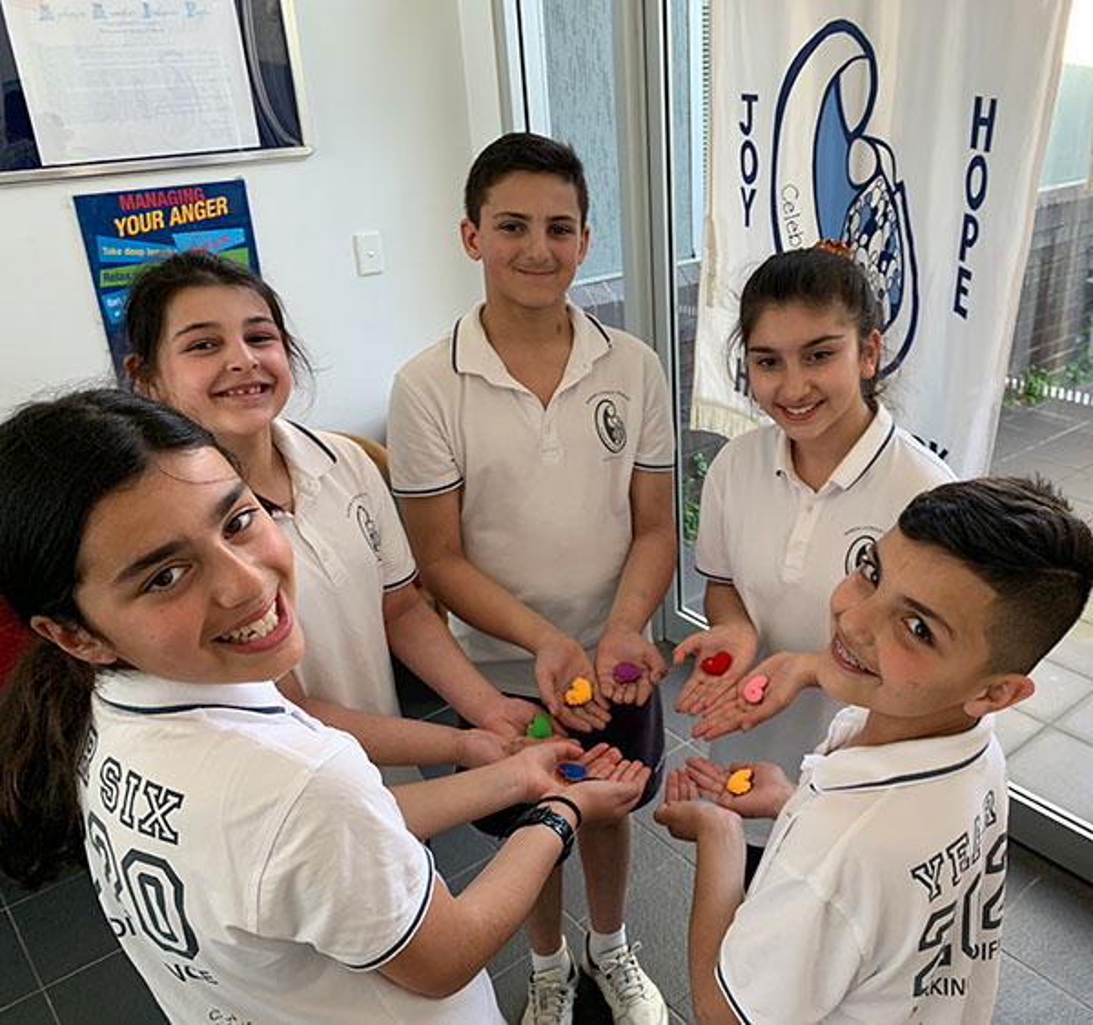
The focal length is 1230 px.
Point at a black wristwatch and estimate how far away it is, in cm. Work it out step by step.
Pixel: (547, 822)
Endpoints: (525, 812), (572, 843)
Size in the image = √((572 - 525)² + (843 - 812)²) = 56 px
Physical size ≈ 6.2 cm
Distance from the camera = focal length × physical size / size in the image = 1230 × 6.2 / 56 = 136.2 cm
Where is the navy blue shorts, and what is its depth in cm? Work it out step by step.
Pixel: (616, 734)
Endpoints: (472, 823), (663, 721)
Size in the image = √((663 - 472)² + (823 - 721)²) = 217 px
Physical size ≈ 29.3 cm
Distance from the camera = focal length × physical size / size in the image = 1230 × 29.3 / 217 = 166.1 cm
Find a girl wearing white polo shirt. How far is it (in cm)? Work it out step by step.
Pixel: (796, 499)
Endpoints: (753, 854), (840, 248)
Size in the image = √((840 - 753)² + (854 - 248)²) = 612 px
Physical size ≈ 75.1 cm
Distance from the camera = focal length × physical size / size in the image = 1230 × 75.1 / 612 = 150.9 cm
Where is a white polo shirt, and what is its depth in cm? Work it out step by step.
Pixel: (800, 556)
Endpoints: (749, 840), (880, 406)
Size in the image = √((880 - 749)² + (840 - 406)²) = 453 px
Physical size ≈ 57.0 cm
Distance from the camera = focal length × physical size / size in the image = 1230 × 57.0 / 453 = 154.8 cm
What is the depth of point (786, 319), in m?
1.473
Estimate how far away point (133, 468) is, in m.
1.051
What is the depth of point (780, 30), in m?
1.992
